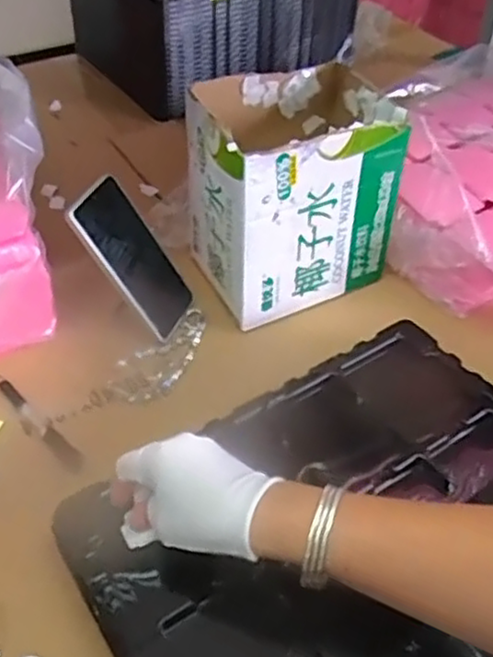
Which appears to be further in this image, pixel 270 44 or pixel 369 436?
pixel 270 44

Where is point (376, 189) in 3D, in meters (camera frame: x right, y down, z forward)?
(0.127, -0.137, 0.682)

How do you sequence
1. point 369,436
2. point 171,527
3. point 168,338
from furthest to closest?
point 168,338 → point 369,436 → point 171,527

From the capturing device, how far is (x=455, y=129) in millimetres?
842

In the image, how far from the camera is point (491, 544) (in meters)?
0.42

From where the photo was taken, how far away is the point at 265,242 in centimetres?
65.0

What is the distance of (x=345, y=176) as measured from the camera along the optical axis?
0.65 meters

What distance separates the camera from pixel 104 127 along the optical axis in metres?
0.99

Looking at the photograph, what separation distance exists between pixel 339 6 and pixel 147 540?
88.7 centimetres

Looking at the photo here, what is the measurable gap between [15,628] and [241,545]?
0.604 ft

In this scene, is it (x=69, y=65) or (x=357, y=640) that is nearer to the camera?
(x=357, y=640)

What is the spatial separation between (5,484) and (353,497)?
302mm

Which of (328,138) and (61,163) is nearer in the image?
(328,138)

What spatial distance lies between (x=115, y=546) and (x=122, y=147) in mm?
620

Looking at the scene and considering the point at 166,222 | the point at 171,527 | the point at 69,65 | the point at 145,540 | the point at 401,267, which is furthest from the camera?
the point at 69,65

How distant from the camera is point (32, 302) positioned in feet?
2.17

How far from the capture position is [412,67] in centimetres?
128.0

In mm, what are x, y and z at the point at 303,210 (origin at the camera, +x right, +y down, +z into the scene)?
(53, -111, 651)

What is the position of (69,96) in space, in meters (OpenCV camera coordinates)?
(-0.282, -0.370, 1.078)

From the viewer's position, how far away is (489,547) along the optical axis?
422 millimetres

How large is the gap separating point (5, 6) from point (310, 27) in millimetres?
1286

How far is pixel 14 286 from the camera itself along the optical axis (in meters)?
0.63

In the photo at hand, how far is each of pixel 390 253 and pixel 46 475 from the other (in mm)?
428
